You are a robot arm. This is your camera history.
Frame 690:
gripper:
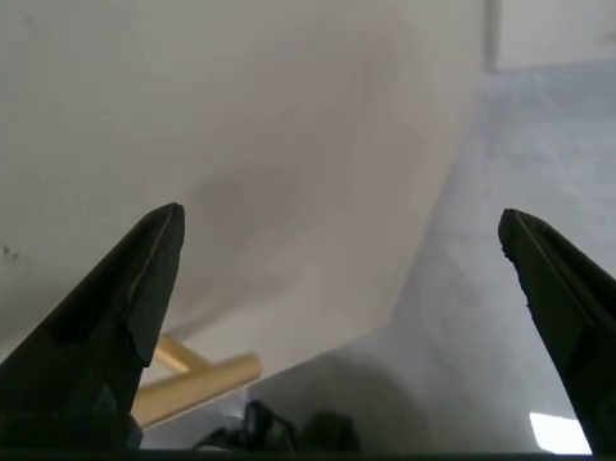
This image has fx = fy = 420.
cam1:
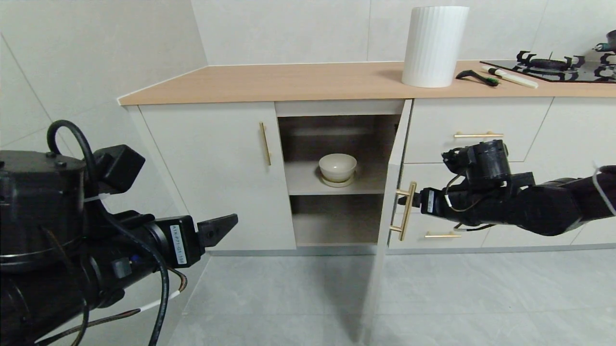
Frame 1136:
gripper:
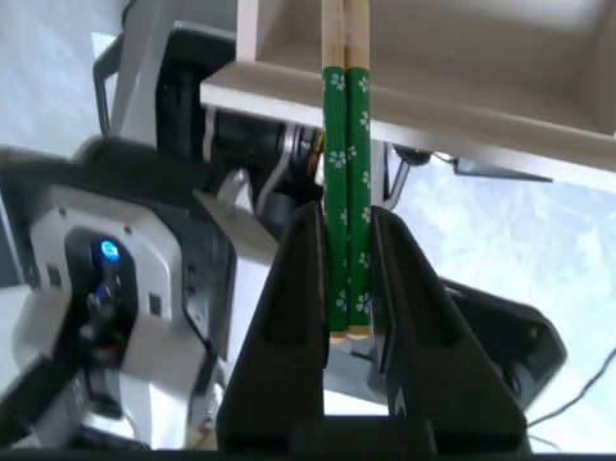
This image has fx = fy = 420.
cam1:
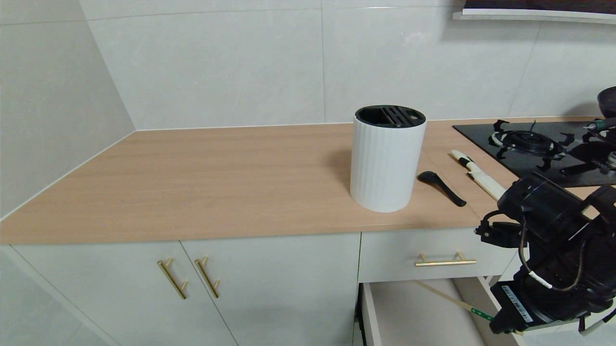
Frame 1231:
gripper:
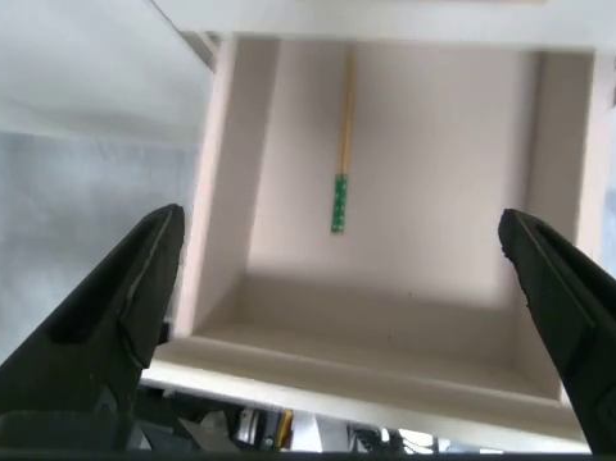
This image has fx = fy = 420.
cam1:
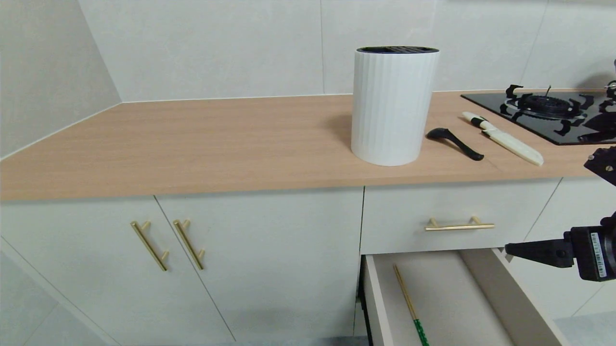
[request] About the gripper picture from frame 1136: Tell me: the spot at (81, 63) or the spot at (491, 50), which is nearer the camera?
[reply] The spot at (491, 50).
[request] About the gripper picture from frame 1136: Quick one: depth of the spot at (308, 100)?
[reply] ~0.358 meters.
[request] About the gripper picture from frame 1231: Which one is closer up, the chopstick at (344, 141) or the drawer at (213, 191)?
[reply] The drawer.
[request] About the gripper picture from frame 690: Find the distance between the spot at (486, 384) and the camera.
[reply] ~0.634 meters.
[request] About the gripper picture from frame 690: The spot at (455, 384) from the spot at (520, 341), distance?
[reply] ~0.122 meters.
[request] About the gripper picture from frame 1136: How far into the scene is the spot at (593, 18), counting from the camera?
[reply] ~0.421 meters.
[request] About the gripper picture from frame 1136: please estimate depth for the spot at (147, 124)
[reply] ~0.758 meters.
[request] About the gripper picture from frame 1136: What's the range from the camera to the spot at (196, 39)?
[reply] ~0.676 meters.
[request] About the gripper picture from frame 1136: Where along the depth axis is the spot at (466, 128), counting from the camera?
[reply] ~0.356 meters.
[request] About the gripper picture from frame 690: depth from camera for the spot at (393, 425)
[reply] ~0.688 meters.
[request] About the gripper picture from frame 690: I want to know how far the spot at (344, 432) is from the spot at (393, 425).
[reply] ~0.087 meters.
